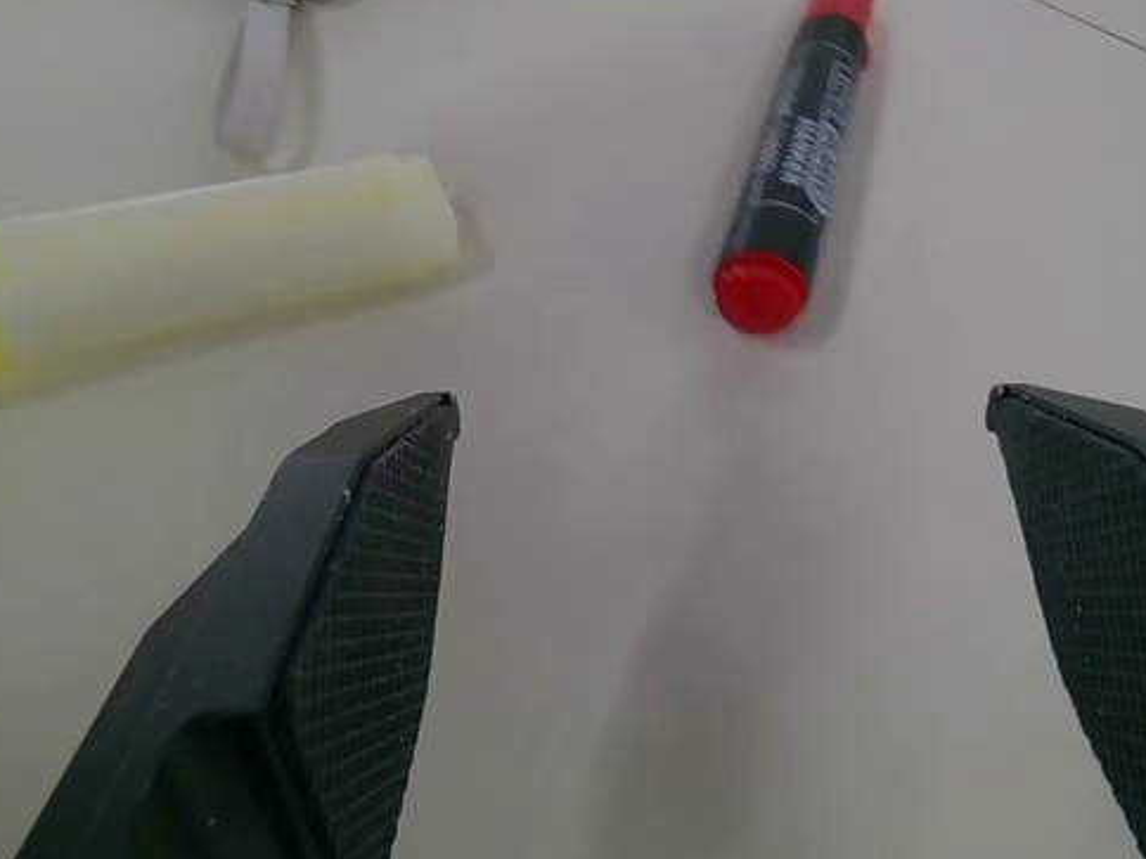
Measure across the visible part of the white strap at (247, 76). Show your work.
Physical span ≈ 1.5 cm
Opposite edges: (225, 73), (287, 84)
Span in the image = √((287 − 225)² + (84 − 73)²) = 63 px
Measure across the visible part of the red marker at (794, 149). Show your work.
Physical span ≈ 1.7 cm
Opposite edges: (763, 142), (837, 160)
Span in the image = √((837 − 763)² + (160 − 142)²) = 76 px
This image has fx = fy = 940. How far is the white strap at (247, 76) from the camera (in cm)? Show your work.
Depth = focal length × physical span / span in the image = 940 × 1.5 / 63 = 22.4 cm
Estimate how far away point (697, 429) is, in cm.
16.0
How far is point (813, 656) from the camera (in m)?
0.134
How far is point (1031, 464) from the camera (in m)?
0.094
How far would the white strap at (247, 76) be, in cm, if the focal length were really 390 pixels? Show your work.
Depth = focal length × physical span / span in the image = 390 × 1.5 / 63 = 9.3 cm
